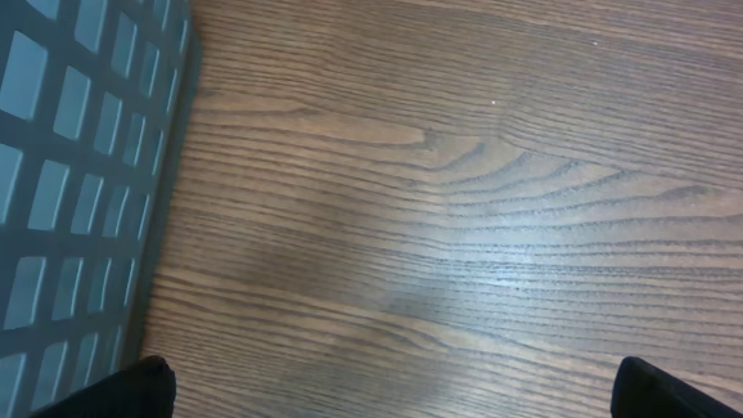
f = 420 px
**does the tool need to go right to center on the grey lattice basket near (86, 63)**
No

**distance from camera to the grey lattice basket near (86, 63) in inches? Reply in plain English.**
The camera sees the grey lattice basket near (86, 63) at a depth of 6.4 in.

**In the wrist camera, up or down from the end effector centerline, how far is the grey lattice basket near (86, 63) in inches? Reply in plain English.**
To bring the jaws onto the grey lattice basket near (86, 63) vertically in the wrist view, the gripper should travel 2.4 in up.

